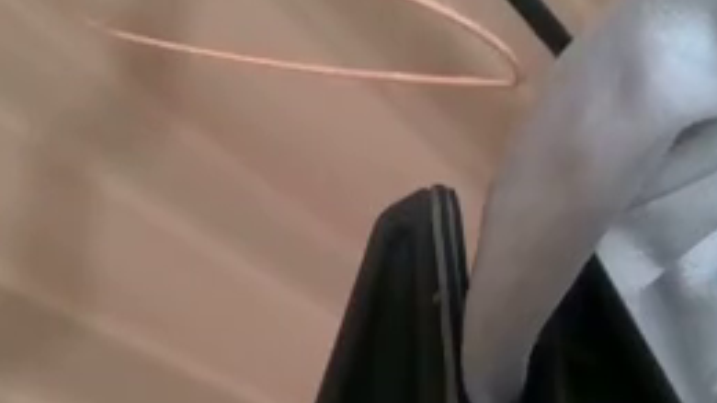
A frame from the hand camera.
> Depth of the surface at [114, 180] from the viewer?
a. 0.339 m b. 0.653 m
b.
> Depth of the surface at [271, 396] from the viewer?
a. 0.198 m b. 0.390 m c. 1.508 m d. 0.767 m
d.
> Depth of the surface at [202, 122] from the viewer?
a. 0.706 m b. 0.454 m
a.
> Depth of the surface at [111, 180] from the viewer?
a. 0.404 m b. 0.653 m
b.
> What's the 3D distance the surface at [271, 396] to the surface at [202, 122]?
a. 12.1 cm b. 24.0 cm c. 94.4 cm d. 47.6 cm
b.
